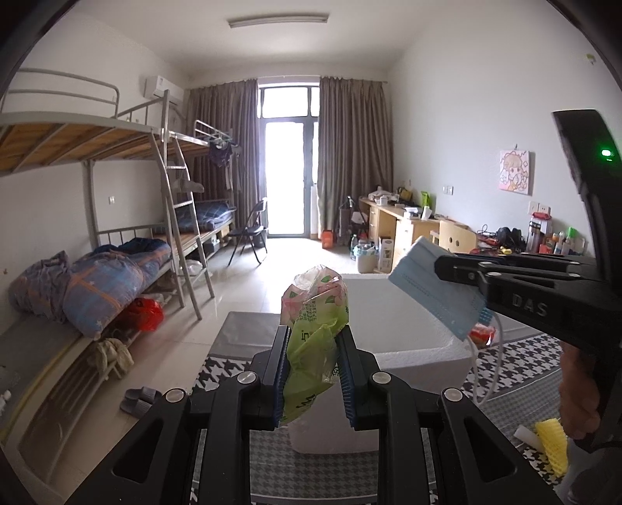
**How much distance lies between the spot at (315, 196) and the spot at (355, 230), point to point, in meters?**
0.978 meters.

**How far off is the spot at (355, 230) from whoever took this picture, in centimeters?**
317.6 centimeters.

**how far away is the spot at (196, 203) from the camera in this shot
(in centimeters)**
335.1 centimeters.

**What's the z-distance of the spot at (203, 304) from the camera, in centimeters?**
192.5 centimeters.

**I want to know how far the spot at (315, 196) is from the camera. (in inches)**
145.4 inches.

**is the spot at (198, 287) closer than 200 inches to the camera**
Yep.

